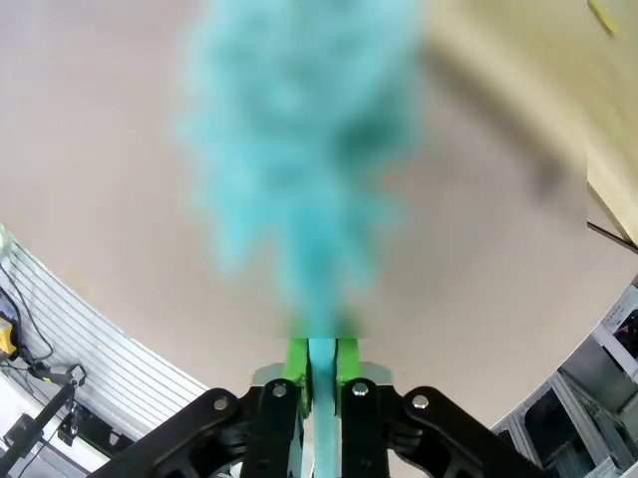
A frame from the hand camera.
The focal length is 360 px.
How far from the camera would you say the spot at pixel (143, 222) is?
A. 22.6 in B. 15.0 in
B
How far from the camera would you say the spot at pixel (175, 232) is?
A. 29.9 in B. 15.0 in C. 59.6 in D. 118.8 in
B
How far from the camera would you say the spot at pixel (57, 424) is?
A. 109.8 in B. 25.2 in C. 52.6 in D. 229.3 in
B
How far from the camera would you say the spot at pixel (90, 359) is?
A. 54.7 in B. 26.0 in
B
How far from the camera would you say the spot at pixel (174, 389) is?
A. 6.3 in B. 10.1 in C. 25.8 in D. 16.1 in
C
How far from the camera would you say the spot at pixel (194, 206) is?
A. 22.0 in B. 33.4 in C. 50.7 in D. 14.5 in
D
